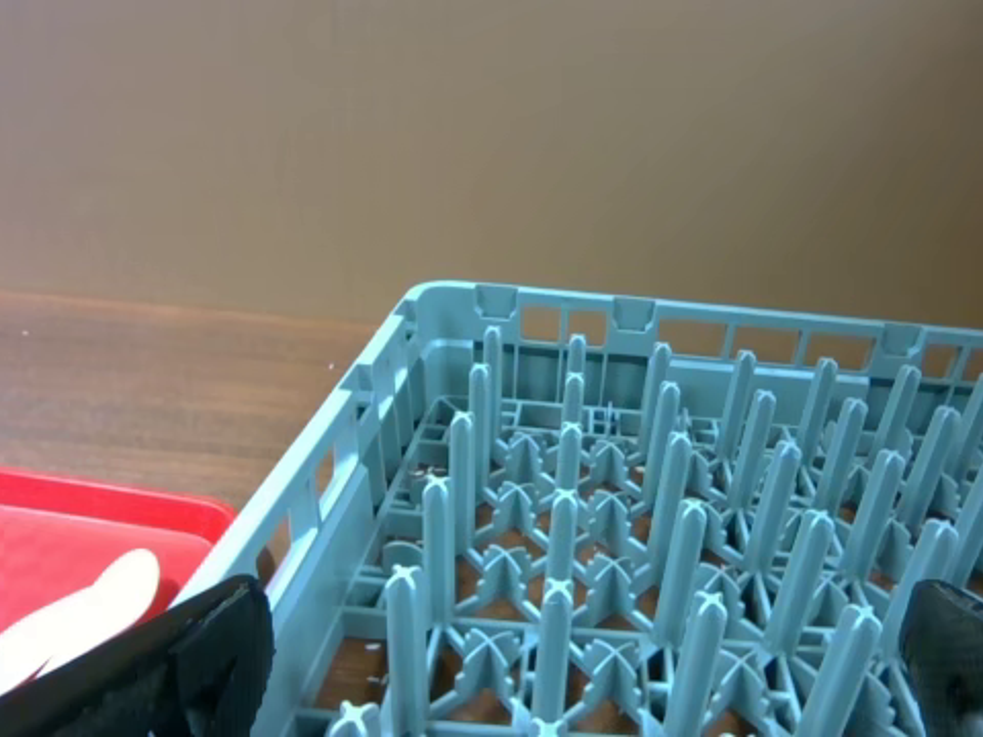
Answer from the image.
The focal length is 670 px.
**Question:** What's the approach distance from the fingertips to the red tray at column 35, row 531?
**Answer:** 20.2cm from the fingertips.

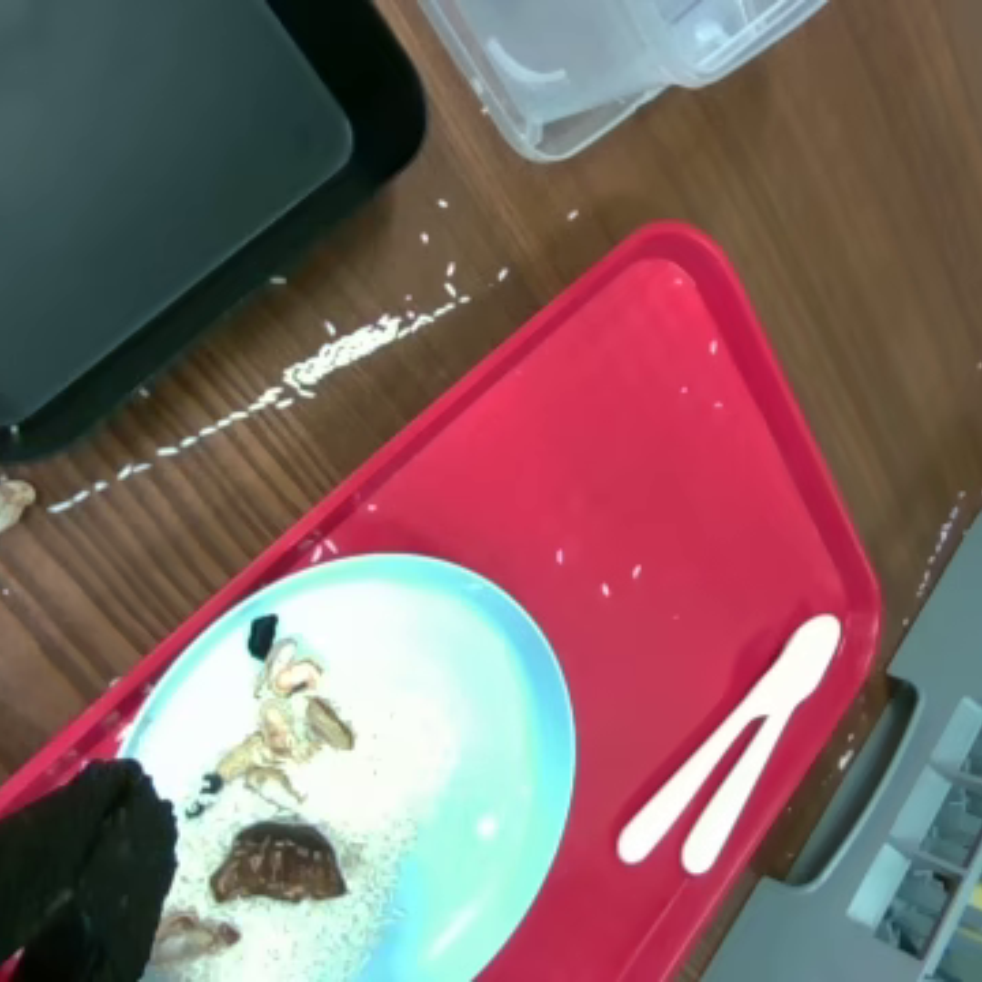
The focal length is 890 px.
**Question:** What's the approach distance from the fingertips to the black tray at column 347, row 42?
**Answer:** 26.5cm from the fingertips.

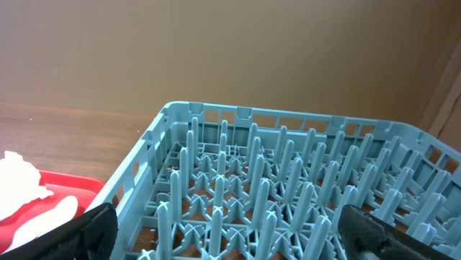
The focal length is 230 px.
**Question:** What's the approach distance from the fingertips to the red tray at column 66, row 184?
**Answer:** 21.4cm from the fingertips.

